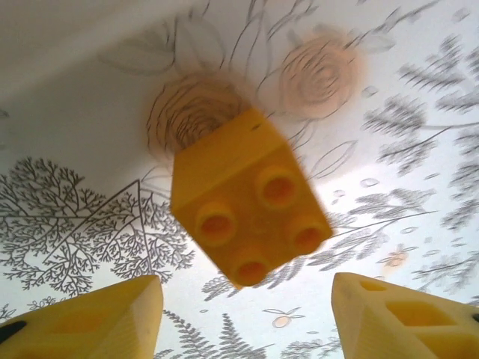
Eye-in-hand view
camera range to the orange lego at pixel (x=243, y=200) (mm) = 67
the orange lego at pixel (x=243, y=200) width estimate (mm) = 29
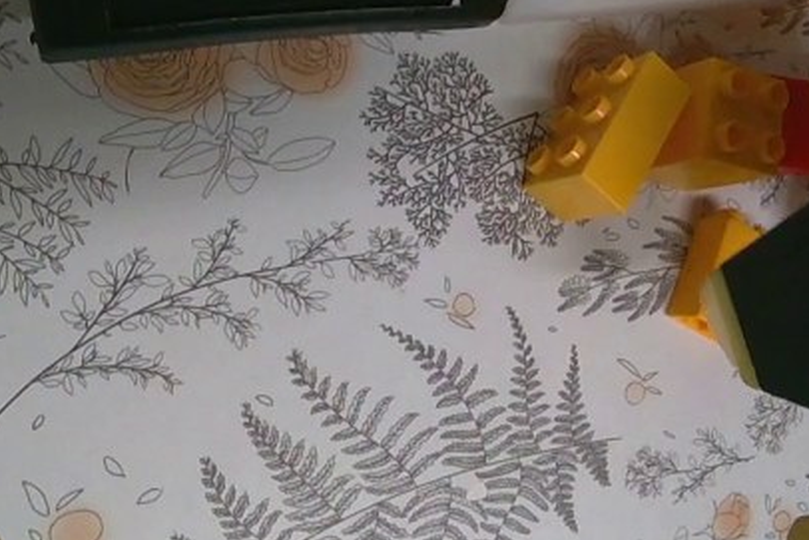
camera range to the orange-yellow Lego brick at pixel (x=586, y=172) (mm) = 223
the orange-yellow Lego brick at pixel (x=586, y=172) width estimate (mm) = 34
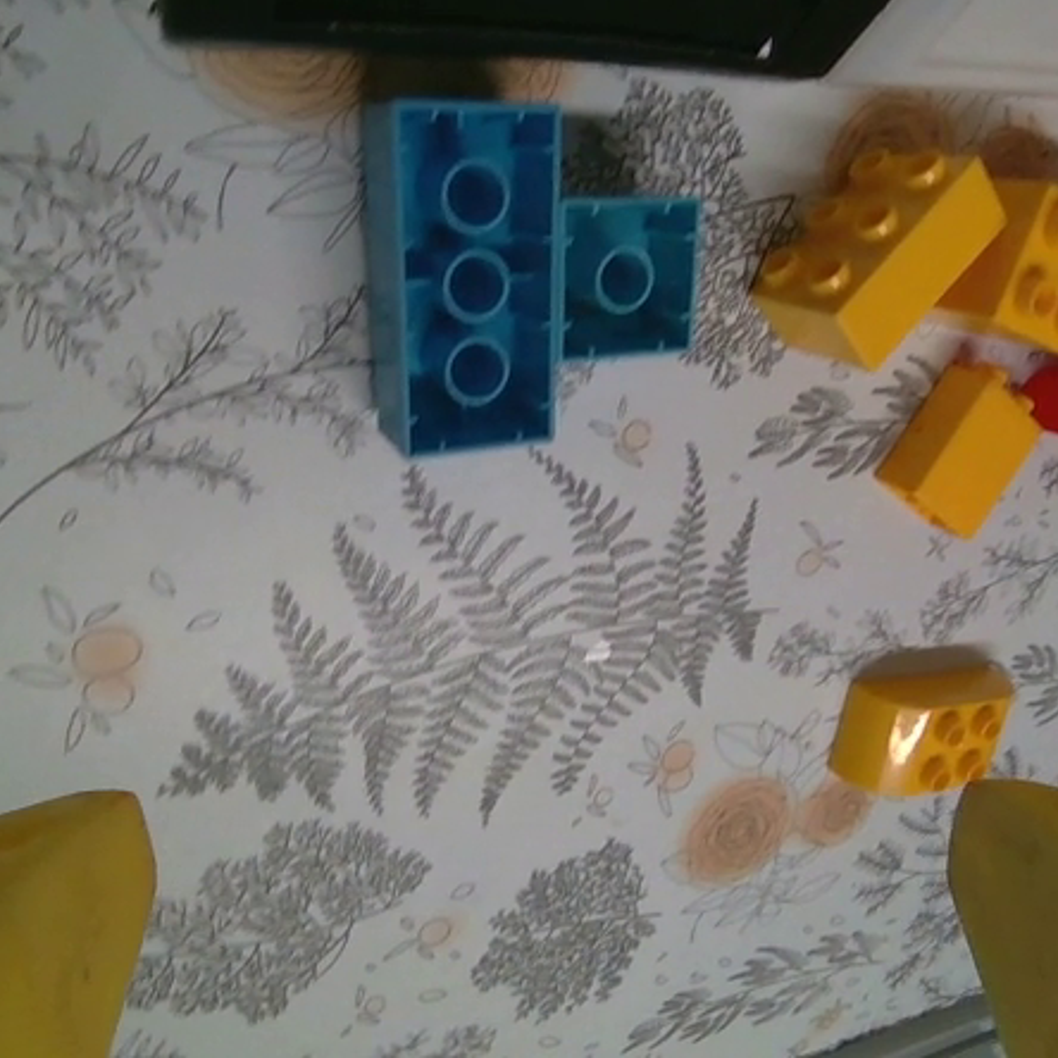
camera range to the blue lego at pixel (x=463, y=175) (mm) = 168
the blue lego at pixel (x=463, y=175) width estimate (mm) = 35
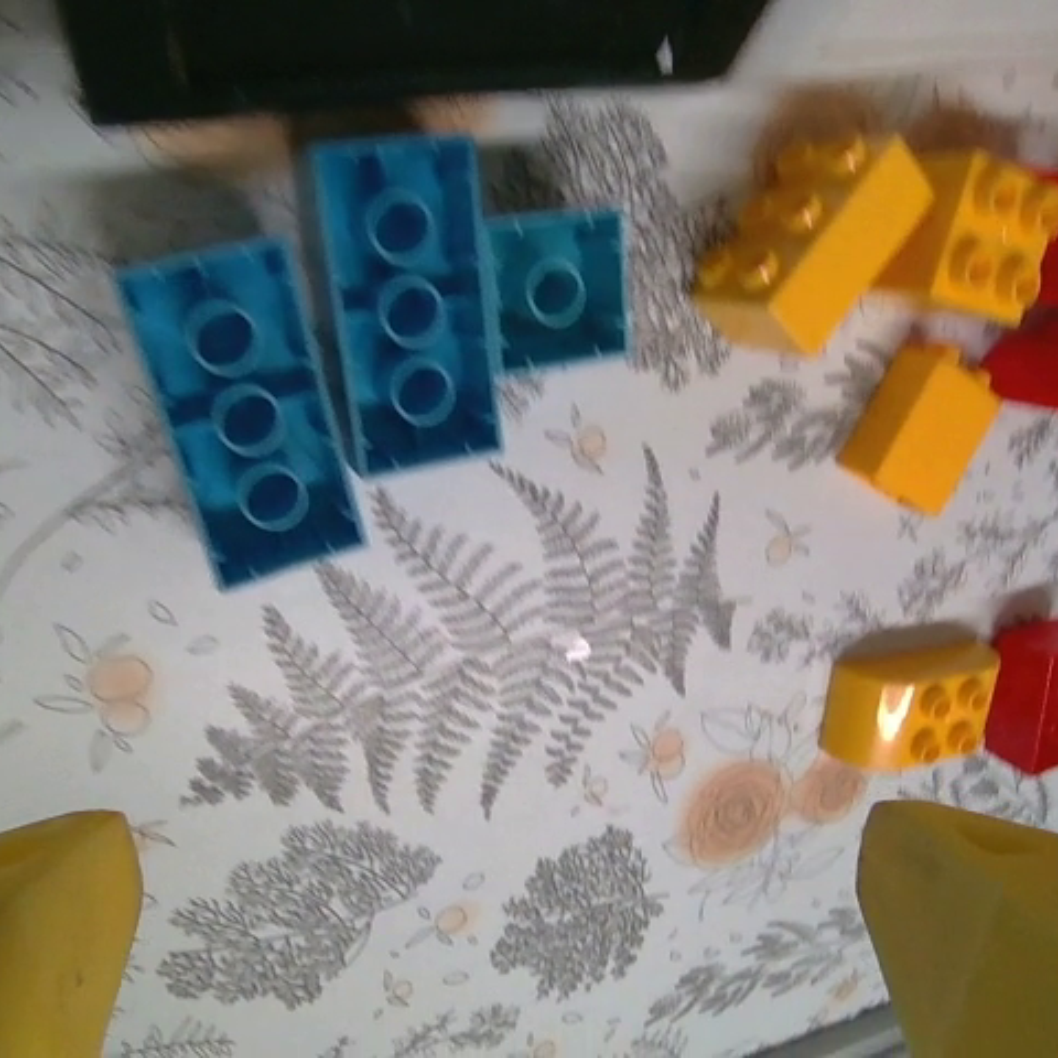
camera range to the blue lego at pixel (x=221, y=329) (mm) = 161
